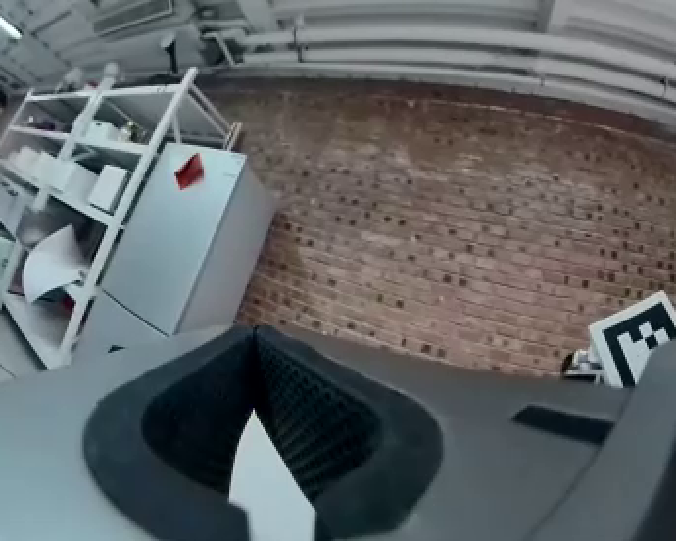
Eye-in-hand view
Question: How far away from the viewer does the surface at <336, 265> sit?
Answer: 1.68 meters

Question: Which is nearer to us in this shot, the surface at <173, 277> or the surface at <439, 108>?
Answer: The surface at <173, 277>

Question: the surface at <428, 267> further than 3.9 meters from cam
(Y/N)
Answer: N

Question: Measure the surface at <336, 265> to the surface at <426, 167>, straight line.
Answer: 0.76 meters

